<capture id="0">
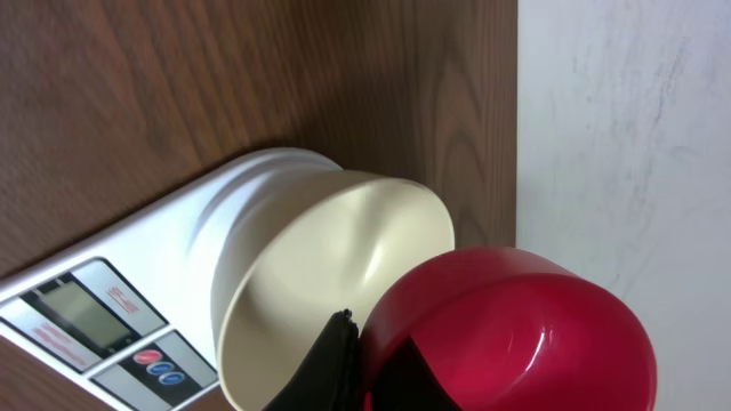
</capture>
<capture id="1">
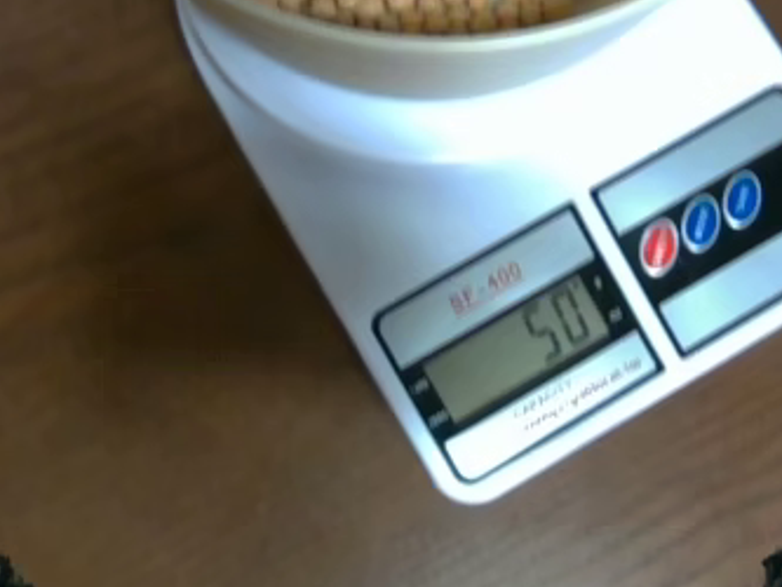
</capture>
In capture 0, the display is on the left.
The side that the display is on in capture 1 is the right.
